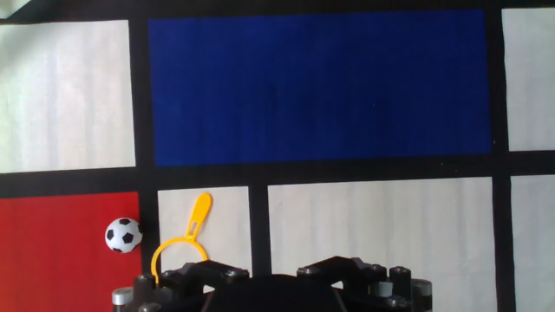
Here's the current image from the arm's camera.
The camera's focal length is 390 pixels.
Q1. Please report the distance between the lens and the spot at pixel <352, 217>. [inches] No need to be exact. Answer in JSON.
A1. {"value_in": 17}

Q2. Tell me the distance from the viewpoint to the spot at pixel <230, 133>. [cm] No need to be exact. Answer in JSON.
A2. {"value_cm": 43}

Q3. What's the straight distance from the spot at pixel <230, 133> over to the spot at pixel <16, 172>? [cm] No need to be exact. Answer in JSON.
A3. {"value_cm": 23}

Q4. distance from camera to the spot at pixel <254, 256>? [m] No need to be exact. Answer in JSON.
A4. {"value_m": 0.43}

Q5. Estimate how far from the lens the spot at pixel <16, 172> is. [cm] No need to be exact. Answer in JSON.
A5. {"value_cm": 42}

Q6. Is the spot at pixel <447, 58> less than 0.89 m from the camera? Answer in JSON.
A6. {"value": true}

